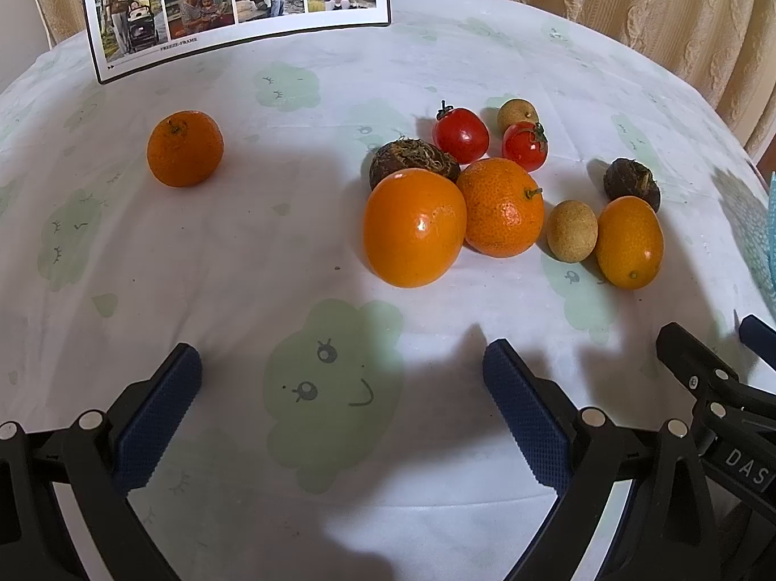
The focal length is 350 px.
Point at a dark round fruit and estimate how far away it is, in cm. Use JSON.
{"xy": [406, 152], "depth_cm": 14.1}
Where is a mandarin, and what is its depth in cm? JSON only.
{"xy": [186, 142], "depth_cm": 14.1}
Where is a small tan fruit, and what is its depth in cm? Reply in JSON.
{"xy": [570, 223], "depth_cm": 12.4}
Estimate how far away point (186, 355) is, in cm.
9.8
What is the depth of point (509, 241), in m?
0.119
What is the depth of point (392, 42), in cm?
26.3
